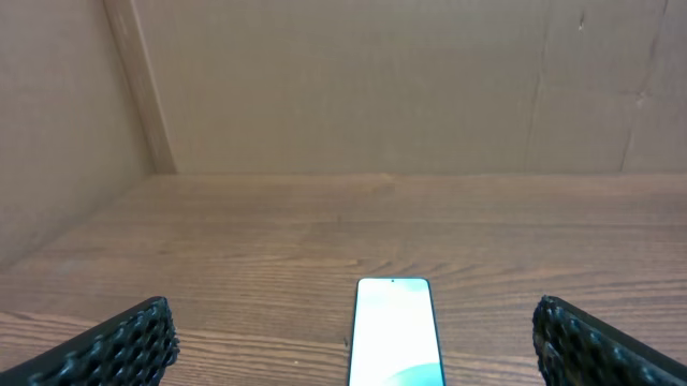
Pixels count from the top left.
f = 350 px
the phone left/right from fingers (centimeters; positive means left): -4.3
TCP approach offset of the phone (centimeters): 13.9
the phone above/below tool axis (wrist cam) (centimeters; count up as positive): -17.4
